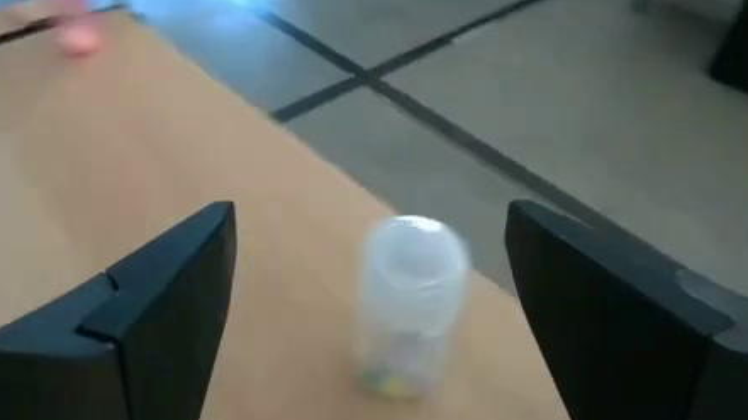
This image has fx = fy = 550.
<question>Set the gripper width for the bottle located at (413, 278): how wide is it, in centimetres?</question>
<answer>2.9 cm</answer>
